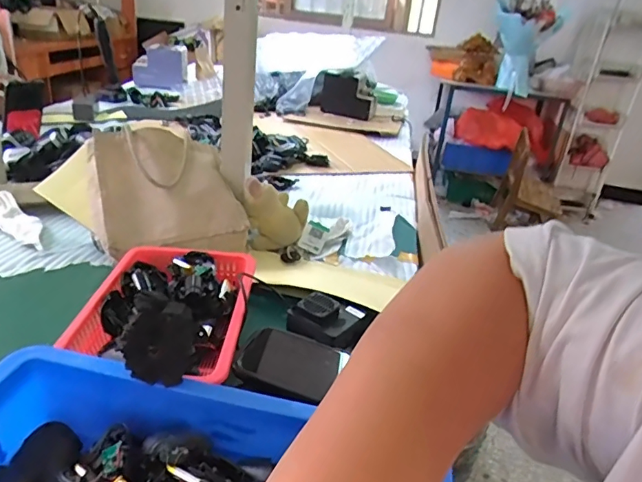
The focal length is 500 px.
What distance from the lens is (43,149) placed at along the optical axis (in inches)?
38.09

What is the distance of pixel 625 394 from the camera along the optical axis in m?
0.222

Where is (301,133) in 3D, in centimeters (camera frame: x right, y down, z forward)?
(-6.2, -33.2, 152.8)

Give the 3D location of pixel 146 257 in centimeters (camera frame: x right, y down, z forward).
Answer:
(-23.1, 2.1, 65.8)

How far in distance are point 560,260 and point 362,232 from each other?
0.658 m

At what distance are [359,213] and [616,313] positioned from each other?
0.740m

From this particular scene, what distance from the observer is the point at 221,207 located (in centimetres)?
73.3

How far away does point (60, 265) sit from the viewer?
28.51 inches

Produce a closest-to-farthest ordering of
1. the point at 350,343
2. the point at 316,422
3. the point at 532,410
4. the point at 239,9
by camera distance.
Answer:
the point at 316,422
the point at 532,410
the point at 350,343
the point at 239,9

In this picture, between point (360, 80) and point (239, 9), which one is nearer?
point (239, 9)

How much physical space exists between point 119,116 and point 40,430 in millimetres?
1198

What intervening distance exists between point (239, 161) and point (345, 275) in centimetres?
24.3

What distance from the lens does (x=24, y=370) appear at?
42.2 cm

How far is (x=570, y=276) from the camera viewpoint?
10.04 inches

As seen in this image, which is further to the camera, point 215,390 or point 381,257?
point 381,257

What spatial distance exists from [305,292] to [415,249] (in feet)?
0.931

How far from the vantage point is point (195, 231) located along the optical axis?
2.343 ft

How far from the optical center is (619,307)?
9.41 inches

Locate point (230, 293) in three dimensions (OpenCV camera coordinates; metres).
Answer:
(-0.106, 0.062, 0.580)

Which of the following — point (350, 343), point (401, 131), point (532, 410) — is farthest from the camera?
point (401, 131)

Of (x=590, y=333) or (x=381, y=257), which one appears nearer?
(x=590, y=333)

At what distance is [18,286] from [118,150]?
9.10 inches

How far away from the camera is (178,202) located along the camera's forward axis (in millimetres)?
718
